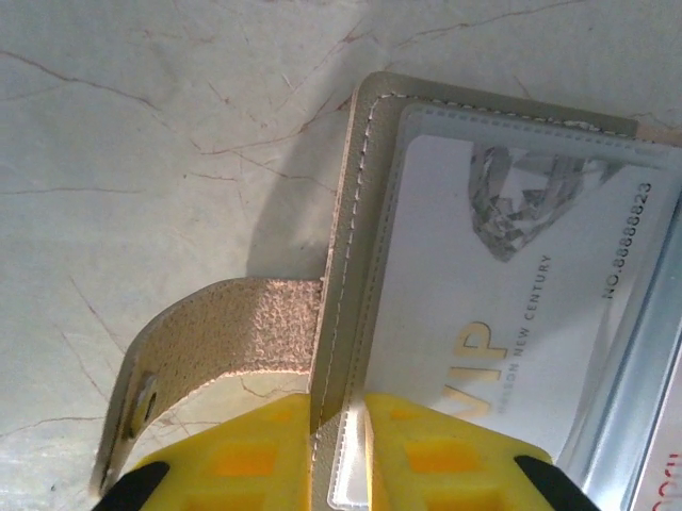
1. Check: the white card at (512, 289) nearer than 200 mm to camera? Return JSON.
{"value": true}
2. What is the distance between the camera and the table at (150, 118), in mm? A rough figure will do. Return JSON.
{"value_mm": 77}
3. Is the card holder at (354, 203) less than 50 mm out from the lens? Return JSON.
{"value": false}
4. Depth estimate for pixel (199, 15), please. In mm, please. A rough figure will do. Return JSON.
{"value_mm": 74}
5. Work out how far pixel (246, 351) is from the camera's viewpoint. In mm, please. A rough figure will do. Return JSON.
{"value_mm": 90}
